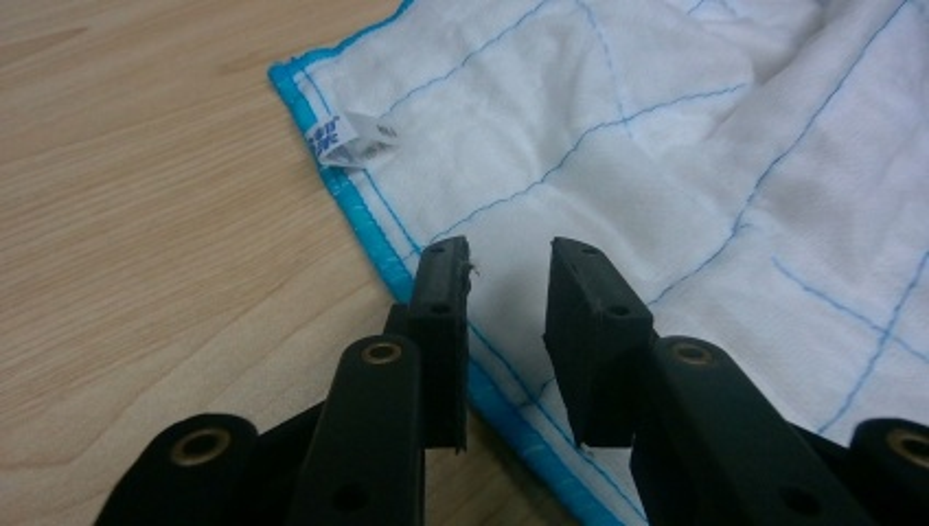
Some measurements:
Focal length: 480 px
(1) Would nudging the camera rightward bring the cloth at 691,134 closer to the middle of the view?
Solution: yes
(2) Is a small rightward camera yaw a good way to centre the cloth at 691,134?
Solution: yes
